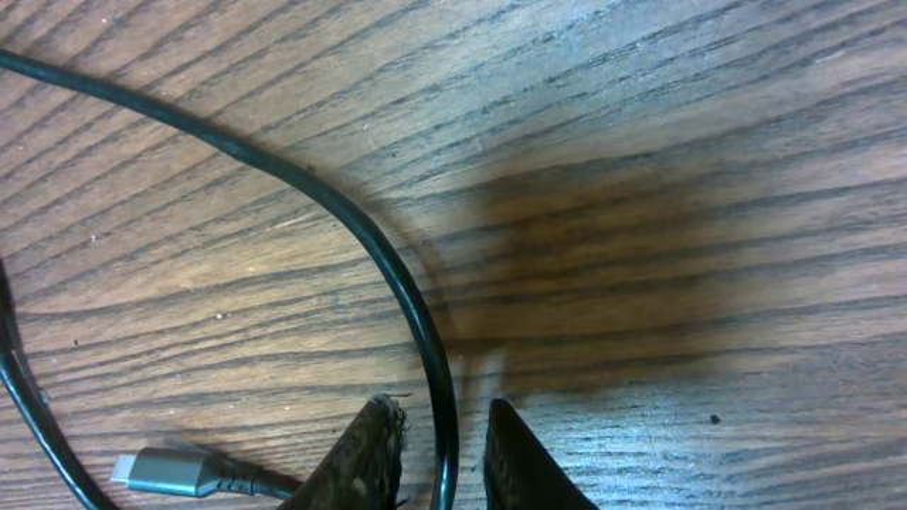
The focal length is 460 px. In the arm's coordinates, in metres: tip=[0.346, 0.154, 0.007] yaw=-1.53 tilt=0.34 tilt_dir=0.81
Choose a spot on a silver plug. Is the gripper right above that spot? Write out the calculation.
Silver plug: pixel (170, 472)
Going straight down, the gripper lands at: (458, 400)
Error right in the image ≈ -0.086 m
Error up in the image ≈ -0.037 m
Image right, in the arm's axes = (cos(yaw), sin(yaw)) = (cos(-1.53), sin(-1.53)) = (0.041, -0.999)
Image up, in the arm's axes = (-sin(yaw), cos(yaw)) = (0.999, 0.041)
Move = error right · image right + error up · image up = -0.086 · (0.041, -0.999) + (-0.037) · (0.999, 0.041) = (-0.040, 0.084) m
New position = tip + move = (0.346, 0.154) + (-0.040, 0.084) = (0.306, 0.238) m
Distance to move = √((-0.040)² + 0.084²) = 0.093 m
Lined up (within 0.02 m)? 0.093 ≥ 0.02, so no
